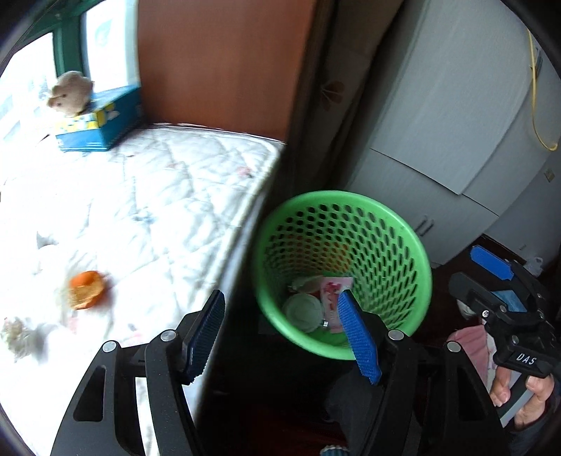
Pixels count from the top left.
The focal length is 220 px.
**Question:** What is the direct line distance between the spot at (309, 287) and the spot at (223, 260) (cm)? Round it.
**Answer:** 31cm

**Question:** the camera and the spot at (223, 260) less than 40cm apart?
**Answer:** yes

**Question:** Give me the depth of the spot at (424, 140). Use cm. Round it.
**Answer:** 44cm

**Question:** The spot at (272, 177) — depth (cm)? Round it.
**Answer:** 30cm

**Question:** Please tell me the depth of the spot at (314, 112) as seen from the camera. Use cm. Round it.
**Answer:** 56cm

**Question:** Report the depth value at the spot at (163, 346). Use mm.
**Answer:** 65mm

